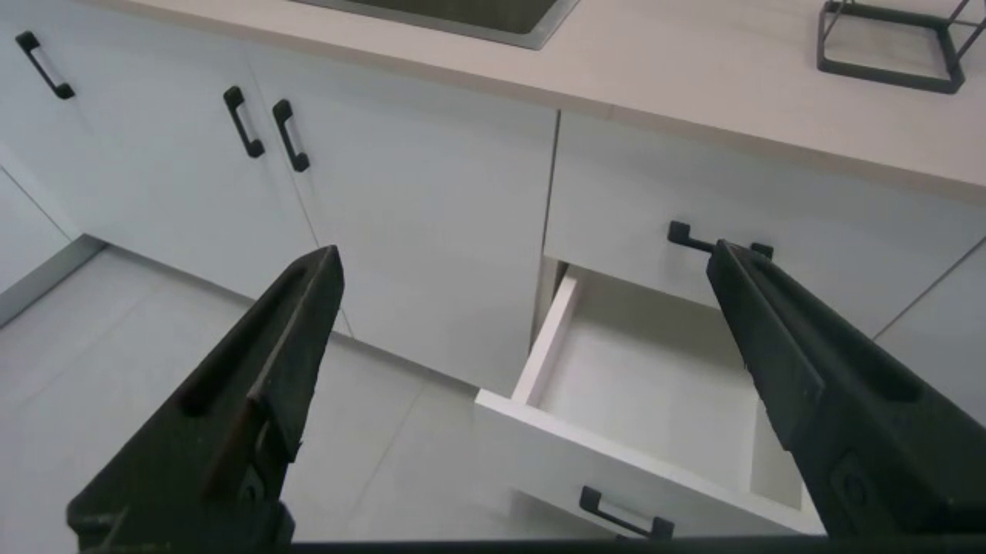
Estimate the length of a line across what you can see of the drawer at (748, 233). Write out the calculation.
True size ≈ 36.1 cm
Edges: (553, 189), (939, 278)
Apparent size = √((939 − 553)² + (278 − 189)²) = 396 px
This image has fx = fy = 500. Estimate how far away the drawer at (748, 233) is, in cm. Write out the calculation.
Distance from the camera = focal length × true size ÷ apparent size = 500 × 36.1 ÷ 396 = 45.6 cm
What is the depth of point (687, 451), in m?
0.649
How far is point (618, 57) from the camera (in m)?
0.460
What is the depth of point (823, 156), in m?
0.383
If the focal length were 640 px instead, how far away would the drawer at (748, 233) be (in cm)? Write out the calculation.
Distance from the camera = focal length × true size ÷ apparent size = 640 × 36.1 ÷ 396 = 58.3 cm
